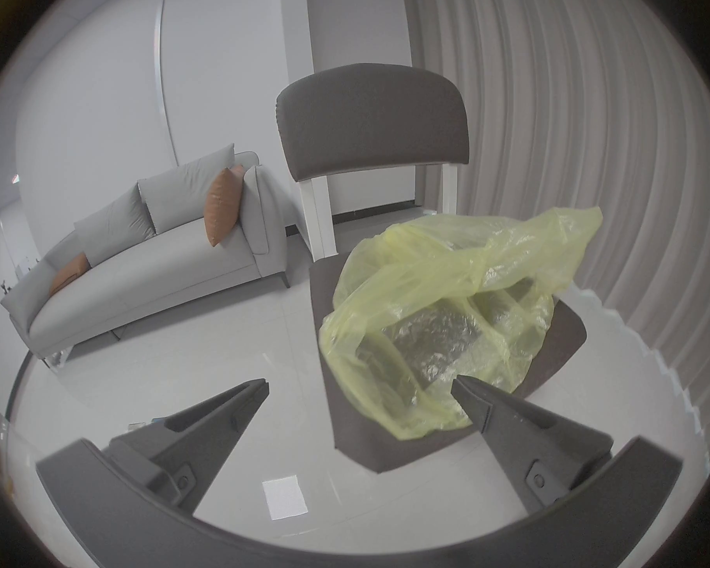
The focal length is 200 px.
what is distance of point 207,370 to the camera About 68.4cm from the camera.
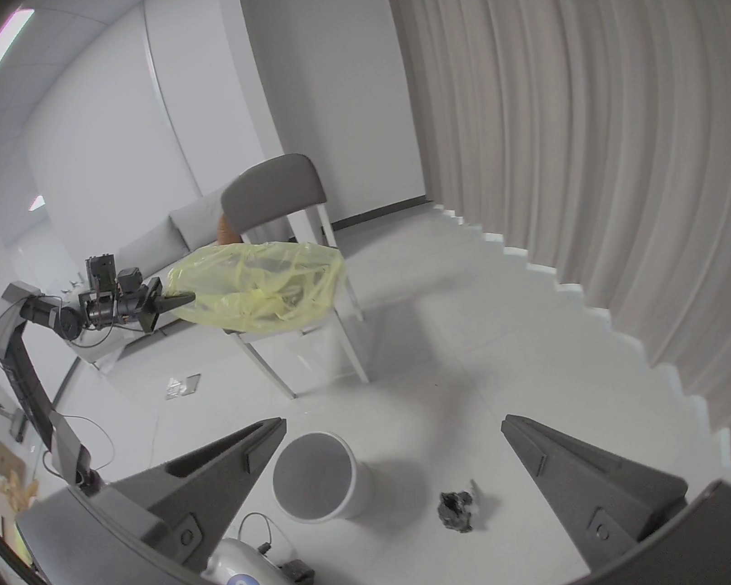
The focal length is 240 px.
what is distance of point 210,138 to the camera About 170.0cm from the camera.
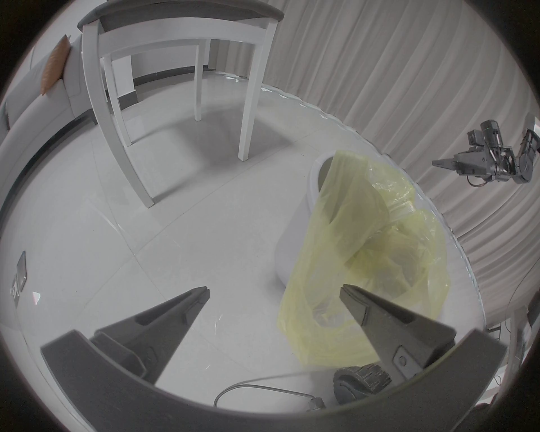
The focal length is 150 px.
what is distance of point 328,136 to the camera About 82.0cm from the camera.
